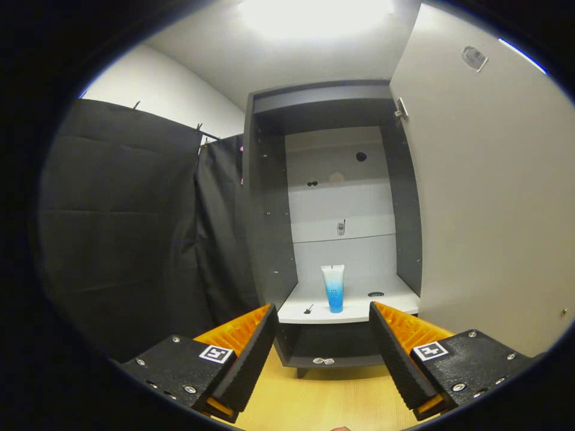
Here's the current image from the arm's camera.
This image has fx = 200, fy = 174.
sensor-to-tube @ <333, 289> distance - 39.5 cm
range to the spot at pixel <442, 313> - 20.4 cm
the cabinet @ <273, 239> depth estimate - 49.4 cm
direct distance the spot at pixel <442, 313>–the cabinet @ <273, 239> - 42.0 cm
